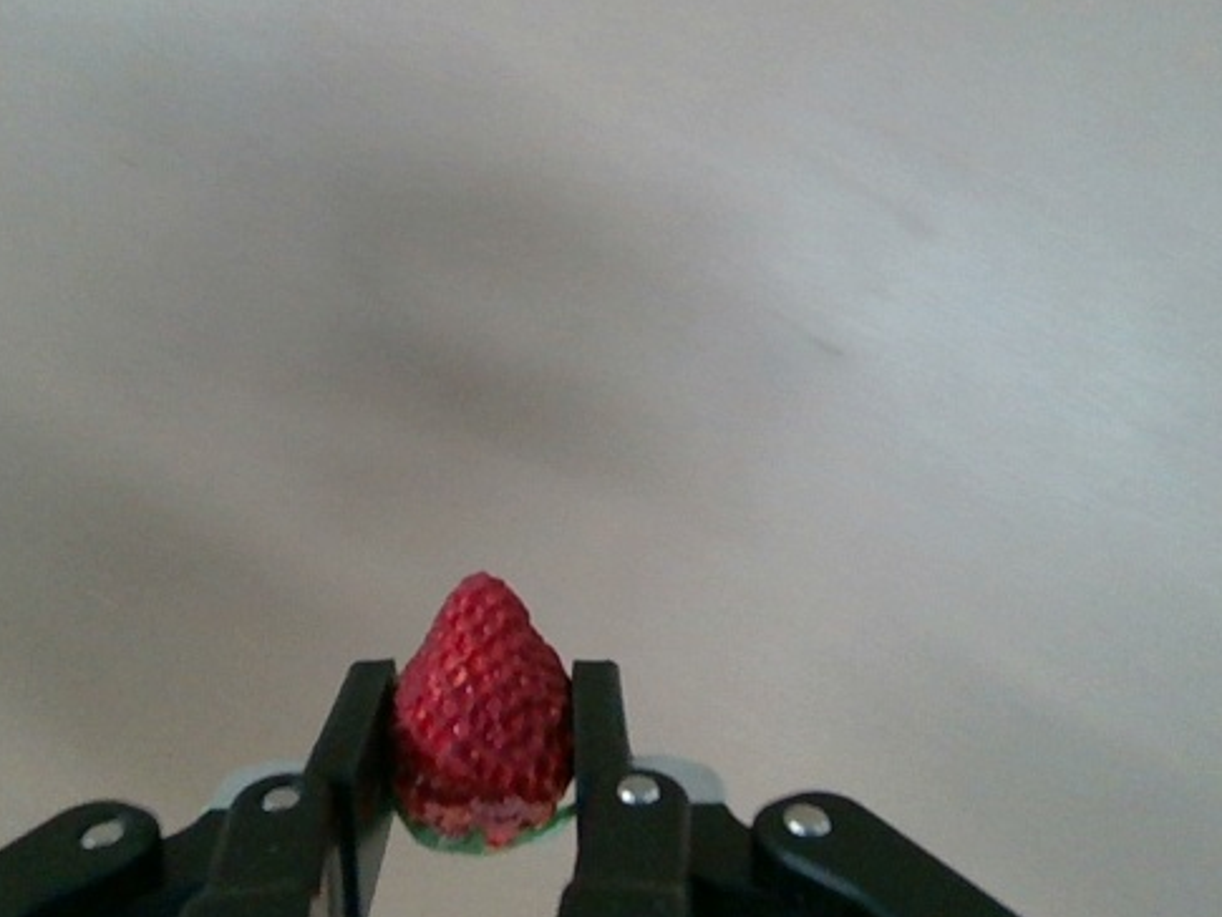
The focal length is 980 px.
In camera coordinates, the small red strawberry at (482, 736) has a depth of 13.6 centimetres.
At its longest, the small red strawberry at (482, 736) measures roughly 3.9 centimetres.
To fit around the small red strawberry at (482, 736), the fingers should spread 2.5 centimetres.
